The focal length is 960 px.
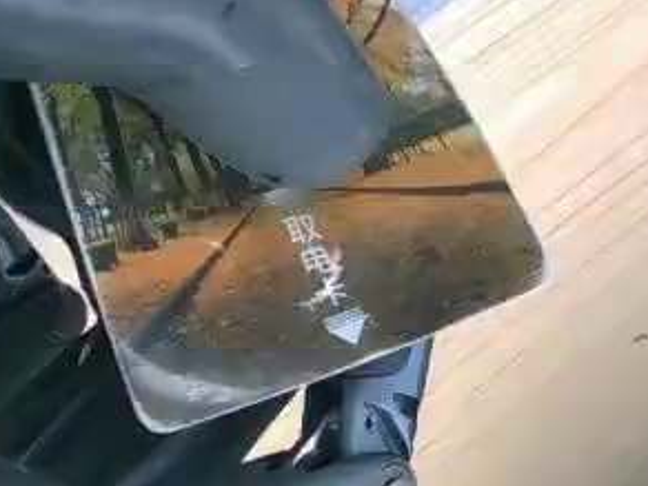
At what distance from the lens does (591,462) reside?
365 mm

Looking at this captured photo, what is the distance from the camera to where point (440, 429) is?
1.025ft

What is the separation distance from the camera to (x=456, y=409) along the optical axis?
31.1cm

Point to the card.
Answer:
[336,256]

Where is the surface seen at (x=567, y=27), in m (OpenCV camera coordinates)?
(0.064, -0.057, 0.255)

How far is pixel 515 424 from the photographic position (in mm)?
332

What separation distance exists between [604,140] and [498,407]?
0.320 feet

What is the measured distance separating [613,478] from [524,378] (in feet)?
0.29

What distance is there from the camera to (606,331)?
1.090ft

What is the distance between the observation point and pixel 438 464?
1.052 ft

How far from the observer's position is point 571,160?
0.28m

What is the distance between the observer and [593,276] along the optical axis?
313 millimetres

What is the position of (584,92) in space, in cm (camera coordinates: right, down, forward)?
(7.3, -4.2, 27.0)
